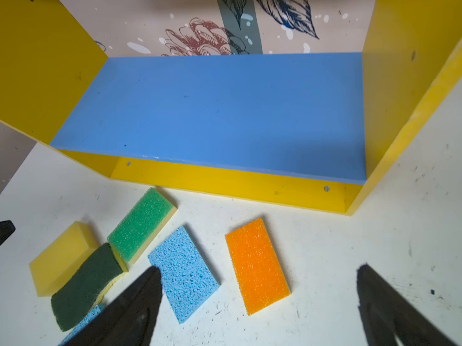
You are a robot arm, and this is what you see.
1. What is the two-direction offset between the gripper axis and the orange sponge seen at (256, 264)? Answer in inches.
Left: 0.1 inches and down: 8.2 inches.
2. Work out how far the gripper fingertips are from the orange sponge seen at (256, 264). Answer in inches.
~10.5 inches.
